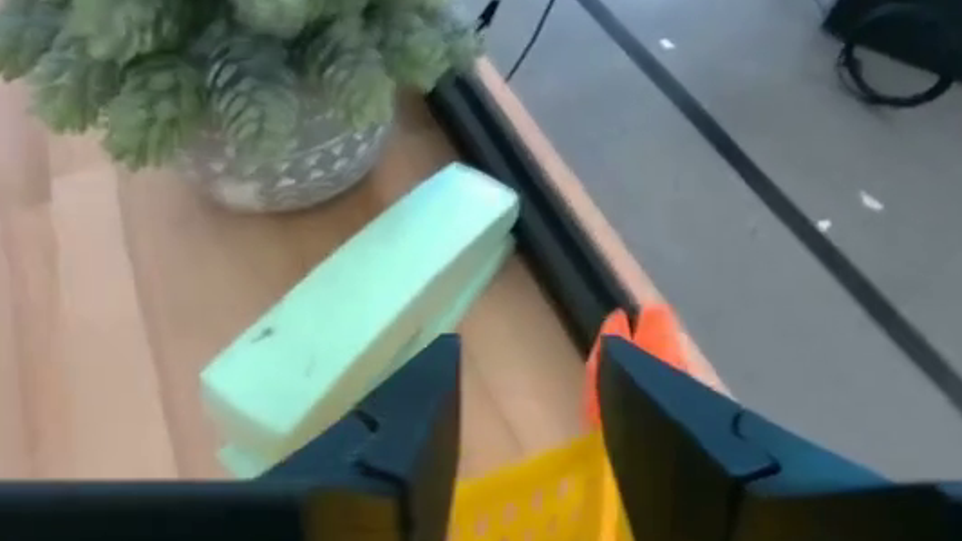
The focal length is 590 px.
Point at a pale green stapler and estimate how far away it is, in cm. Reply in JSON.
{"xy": [386, 295], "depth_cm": 15.7}
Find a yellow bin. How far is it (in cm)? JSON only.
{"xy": [539, 525], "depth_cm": 13.5}
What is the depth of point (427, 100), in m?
0.268
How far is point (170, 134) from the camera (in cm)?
15.4
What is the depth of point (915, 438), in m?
1.077
